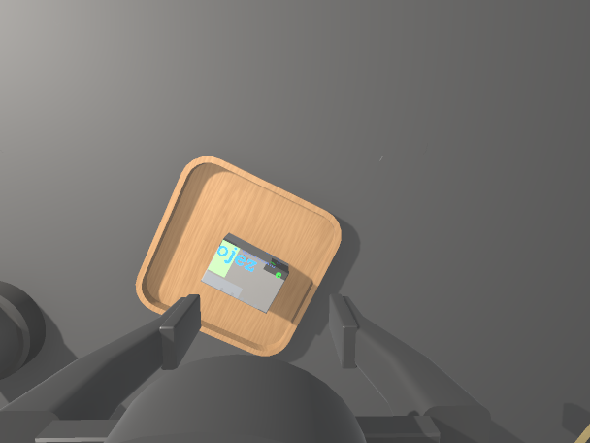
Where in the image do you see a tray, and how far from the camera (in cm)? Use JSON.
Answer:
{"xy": [252, 219], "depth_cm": 25.5}

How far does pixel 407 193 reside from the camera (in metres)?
0.260

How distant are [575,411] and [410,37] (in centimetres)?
40.5

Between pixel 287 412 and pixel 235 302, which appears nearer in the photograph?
pixel 287 412

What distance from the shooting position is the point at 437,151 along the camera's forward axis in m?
0.255

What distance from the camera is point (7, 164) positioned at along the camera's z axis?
0.242 m

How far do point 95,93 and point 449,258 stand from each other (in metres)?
0.342

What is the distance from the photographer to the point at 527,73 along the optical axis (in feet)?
0.813

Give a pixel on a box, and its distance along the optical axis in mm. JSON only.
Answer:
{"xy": [245, 273], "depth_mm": 233}

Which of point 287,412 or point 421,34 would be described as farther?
point 421,34

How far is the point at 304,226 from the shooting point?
0.847 ft

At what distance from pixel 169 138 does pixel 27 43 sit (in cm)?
13.1

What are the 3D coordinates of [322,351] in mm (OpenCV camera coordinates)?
(27, 127, 282)

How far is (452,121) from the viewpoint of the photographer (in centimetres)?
25.2

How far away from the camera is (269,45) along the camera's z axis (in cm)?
23.6

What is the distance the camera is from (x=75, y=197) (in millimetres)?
249

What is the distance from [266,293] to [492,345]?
0.764ft

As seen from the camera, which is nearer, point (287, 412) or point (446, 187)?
point (287, 412)

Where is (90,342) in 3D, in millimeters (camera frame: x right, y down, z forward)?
(-194, 115, 271)
